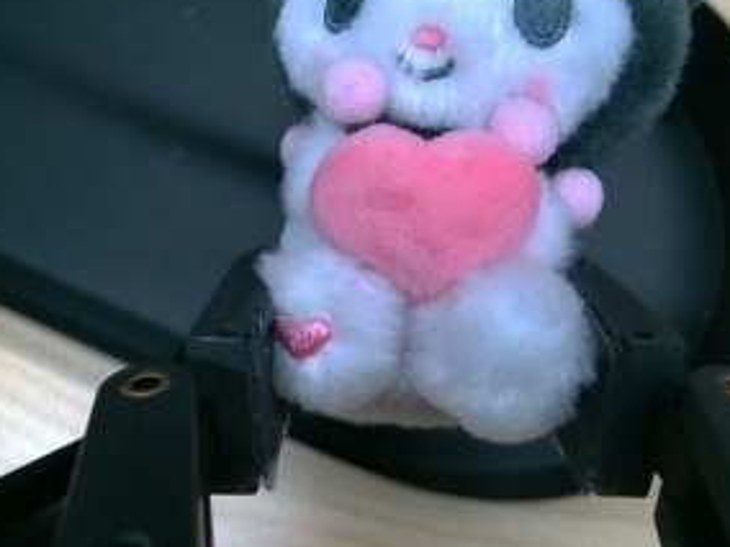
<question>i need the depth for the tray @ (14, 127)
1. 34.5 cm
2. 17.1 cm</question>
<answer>2. 17.1 cm</answer>
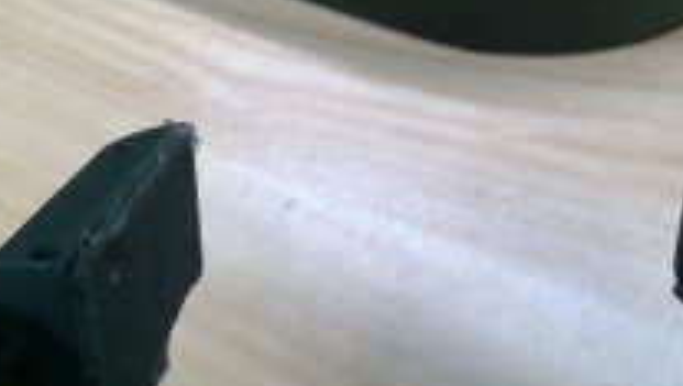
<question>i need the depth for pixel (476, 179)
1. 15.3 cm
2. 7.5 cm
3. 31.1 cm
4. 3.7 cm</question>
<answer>1. 15.3 cm</answer>
